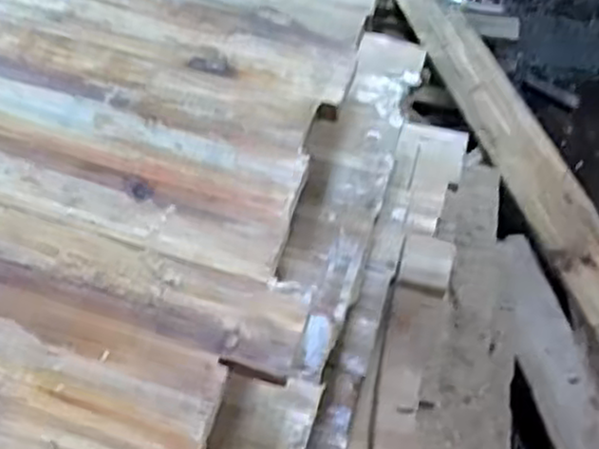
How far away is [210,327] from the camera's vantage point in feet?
1.324

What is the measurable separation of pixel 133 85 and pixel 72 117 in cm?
4.8

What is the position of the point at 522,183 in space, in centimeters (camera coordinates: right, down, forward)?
(40.8, -7.6, 140.3)

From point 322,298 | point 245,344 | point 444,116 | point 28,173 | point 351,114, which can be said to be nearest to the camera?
point 245,344

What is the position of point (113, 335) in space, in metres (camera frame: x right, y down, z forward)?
(-0.103, 0.061, 0.399)

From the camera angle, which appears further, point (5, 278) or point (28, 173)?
point (28, 173)

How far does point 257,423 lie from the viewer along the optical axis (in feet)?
1.502

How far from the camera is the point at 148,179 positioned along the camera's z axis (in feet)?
1.495

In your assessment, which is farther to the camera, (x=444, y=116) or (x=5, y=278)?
(x=444, y=116)

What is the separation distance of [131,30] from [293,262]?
0.681 ft

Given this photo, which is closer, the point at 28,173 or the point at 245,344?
the point at 245,344

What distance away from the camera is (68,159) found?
0.462m

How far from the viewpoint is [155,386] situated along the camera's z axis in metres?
0.384

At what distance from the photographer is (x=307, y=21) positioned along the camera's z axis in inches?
21.17

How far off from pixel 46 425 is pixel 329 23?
0.337 metres

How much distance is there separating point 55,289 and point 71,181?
7.6cm

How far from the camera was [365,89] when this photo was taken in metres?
0.624

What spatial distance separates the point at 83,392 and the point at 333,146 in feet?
0.955

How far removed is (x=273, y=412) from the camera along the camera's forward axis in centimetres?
46.1

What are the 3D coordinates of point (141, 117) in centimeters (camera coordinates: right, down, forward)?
(-10.6, -7.2, 48.7)

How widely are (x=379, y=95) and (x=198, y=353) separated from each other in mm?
313

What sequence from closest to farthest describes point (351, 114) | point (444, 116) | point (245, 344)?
point (245, 344), point (351, 114), point (444, 116)

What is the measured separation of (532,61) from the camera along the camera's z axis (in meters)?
1.687
